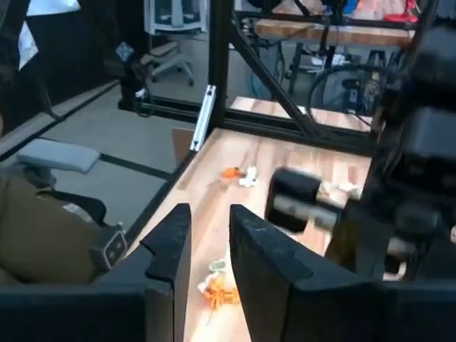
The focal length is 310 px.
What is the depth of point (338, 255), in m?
0.21
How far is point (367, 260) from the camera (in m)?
0.18
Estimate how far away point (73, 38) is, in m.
2.48
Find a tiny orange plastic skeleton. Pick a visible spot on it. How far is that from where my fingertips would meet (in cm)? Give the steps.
Where the fingertips would meet: pixel (215, 221), depth ≈ 10.9 cm
Tiny orange plastic skeleton: pixel (220, 295), depth ≈ 39.7 cm
Ahead = object depth - fingertip depth = 39.7 - 10.9 = 28.8 cm
Right of the fingertips ≈ 3.6 cm
Down from the fingertips ≈ 14.6 cm
Distance = √(ahead² + right² + down²) = √(28.8² + 3.6² + 14.6²) = 32.5 cm
